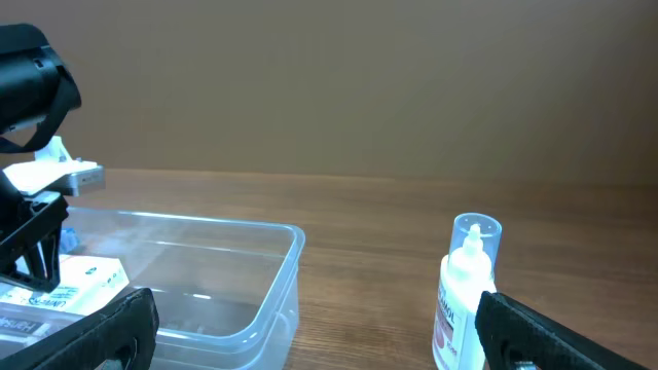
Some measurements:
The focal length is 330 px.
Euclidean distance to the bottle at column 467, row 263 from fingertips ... 6.4 in.
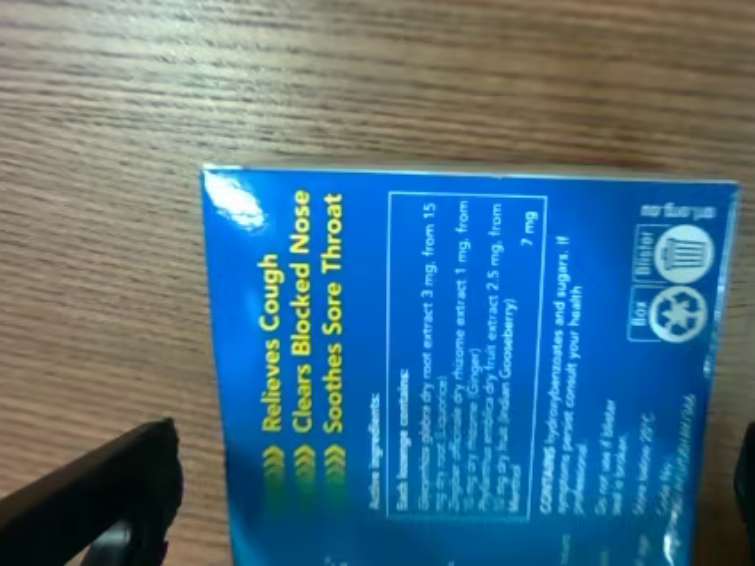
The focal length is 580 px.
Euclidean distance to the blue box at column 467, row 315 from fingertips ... 0.9 in.
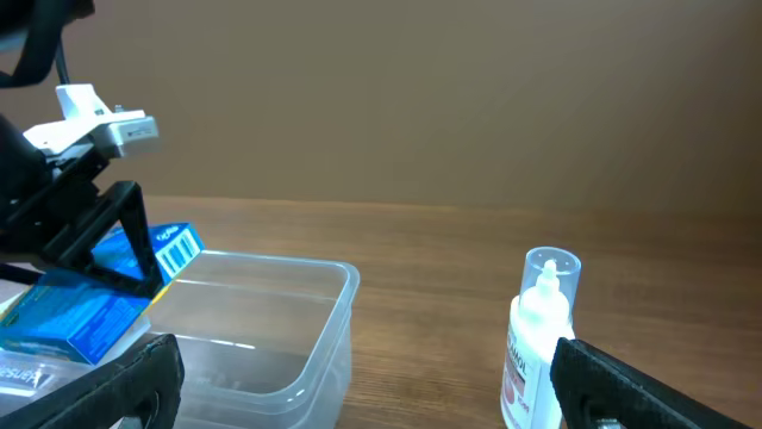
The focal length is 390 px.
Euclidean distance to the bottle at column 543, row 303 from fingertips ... 6.4 in.
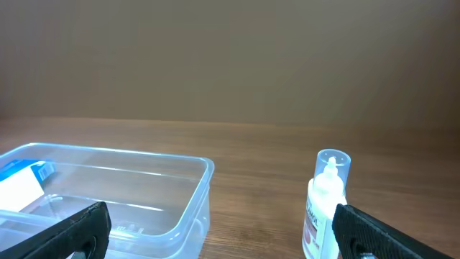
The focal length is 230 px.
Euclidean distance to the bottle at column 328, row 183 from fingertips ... 6.4 in.
